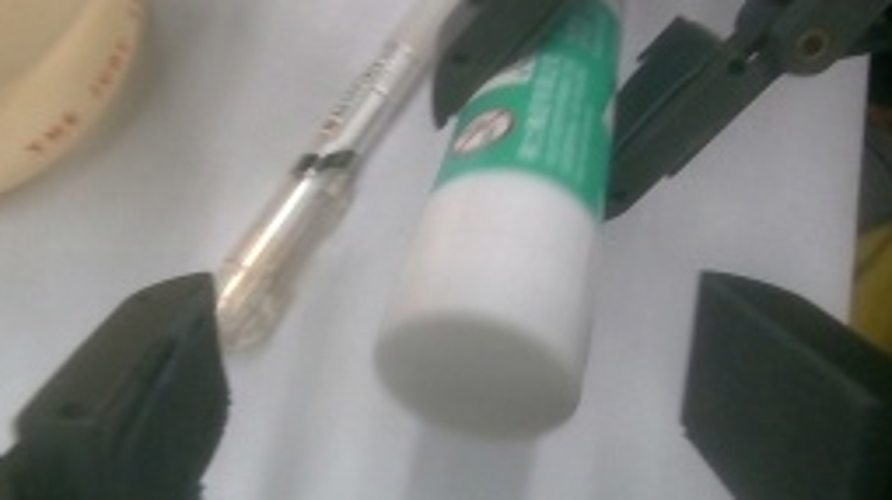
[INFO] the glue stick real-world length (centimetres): 5.8
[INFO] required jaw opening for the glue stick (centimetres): 2.4
